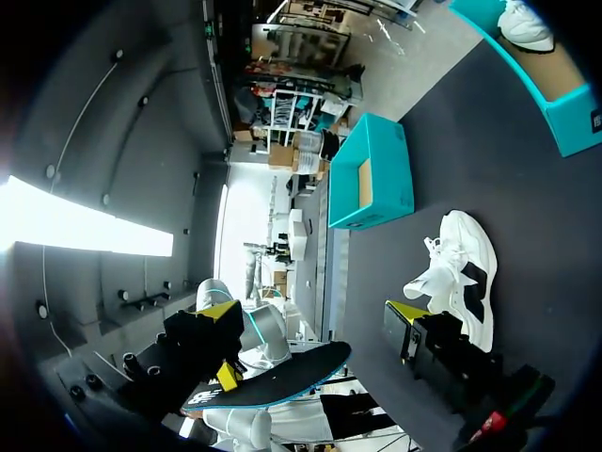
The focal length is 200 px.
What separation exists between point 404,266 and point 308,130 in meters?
3.943

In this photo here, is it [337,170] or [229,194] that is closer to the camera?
[337,170]

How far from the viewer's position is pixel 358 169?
862 mm

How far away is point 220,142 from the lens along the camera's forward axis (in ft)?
13.633

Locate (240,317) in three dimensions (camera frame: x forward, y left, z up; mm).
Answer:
(104, 44, -51)

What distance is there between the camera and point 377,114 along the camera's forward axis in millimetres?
2139

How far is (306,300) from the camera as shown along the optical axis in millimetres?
1871

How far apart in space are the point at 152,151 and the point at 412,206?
147.56 inches

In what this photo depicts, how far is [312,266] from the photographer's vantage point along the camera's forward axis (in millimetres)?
1703

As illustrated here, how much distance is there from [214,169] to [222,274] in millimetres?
2754

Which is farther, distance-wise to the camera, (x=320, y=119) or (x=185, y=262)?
(x=185, y=262)

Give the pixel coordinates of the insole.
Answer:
[282,377]

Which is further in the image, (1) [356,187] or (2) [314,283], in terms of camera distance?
(2) [314,283]

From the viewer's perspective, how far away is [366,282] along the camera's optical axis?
28.96 inches

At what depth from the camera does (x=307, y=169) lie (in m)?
2.809

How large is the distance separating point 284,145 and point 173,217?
305.4 cm

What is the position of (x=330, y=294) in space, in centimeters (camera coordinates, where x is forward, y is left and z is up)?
(116.8, -10.2, -38.1)

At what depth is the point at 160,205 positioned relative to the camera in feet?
9.524

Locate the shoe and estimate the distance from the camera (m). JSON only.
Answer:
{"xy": [460, 274], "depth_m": 0.249}
